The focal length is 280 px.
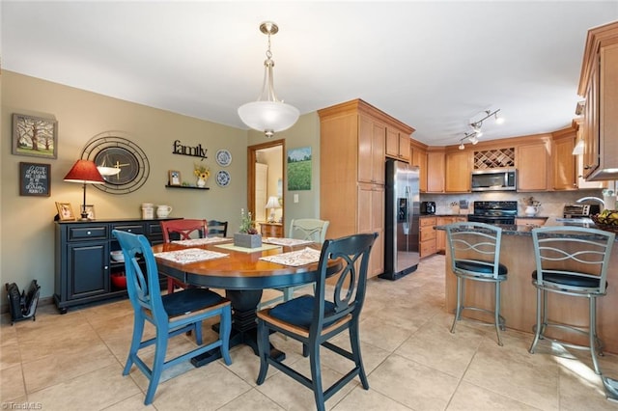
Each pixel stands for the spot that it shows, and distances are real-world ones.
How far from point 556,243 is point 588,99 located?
1370 millimetres

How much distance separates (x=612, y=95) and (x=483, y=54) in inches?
37.7

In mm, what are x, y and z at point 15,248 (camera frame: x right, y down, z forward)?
(-2962, 434, 2863)

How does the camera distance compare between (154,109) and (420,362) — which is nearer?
(420,362)

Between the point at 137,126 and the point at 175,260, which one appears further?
the point at 137,126

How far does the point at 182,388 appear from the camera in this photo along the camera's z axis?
1716 millimetres

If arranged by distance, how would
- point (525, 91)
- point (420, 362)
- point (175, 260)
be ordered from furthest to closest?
point (525, 91), point (420, 362), point (175, 260)

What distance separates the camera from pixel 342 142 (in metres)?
3.78

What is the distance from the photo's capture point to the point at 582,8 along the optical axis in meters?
1.90

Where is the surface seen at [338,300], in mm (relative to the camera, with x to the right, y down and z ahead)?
(160, 517, 1540)

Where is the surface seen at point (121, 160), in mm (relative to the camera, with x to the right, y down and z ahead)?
(-2344, -560, 3535)

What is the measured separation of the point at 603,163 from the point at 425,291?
2.25m

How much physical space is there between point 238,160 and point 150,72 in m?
2.13

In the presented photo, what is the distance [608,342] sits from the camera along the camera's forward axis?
2.18m

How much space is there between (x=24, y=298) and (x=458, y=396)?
3819mm

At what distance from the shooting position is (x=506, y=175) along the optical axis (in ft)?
18.1

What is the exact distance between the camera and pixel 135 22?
81.7 inches

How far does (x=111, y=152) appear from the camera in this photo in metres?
3.44

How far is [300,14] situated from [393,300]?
2.98m

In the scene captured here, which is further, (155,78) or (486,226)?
(155,78)

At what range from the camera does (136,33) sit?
2199 mm

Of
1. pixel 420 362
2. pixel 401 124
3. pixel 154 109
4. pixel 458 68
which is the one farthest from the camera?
pixel 401 124

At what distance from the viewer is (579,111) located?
3.36 m
